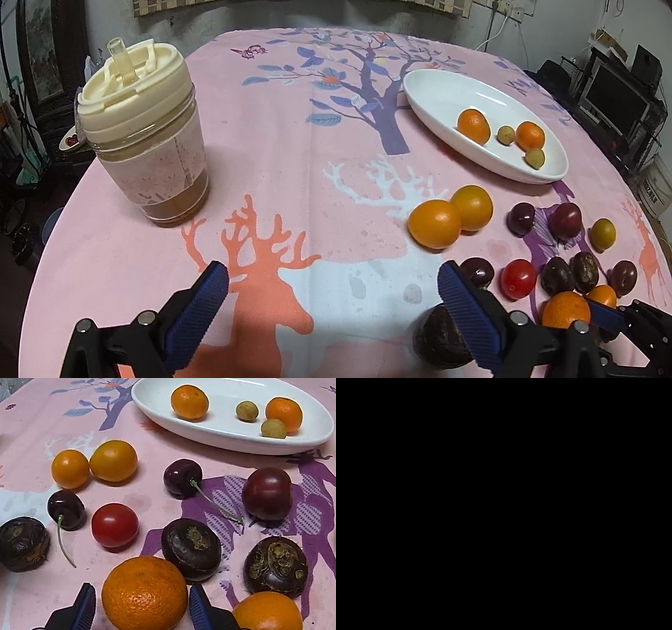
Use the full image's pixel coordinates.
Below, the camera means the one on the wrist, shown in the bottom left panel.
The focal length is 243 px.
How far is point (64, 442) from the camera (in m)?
0.262
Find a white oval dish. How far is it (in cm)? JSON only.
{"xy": [224, 379], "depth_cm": 31.9}
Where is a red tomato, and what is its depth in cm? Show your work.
Pixel: (114, 526)
Endpoints: (98, 509), (132, 543)
Size in the image = sqrt((132 - 98)^2 + (543 - 509)^2) = 48 px
Actual size ≈ 3.2 cm
Distance = focal length * actual size / size in the image = 243 * 3.2 / 48 = 16.2 cm
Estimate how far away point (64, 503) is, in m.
0.165
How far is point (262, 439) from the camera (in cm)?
16.7
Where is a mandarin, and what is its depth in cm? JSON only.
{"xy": [144, 595], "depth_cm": 10.6}
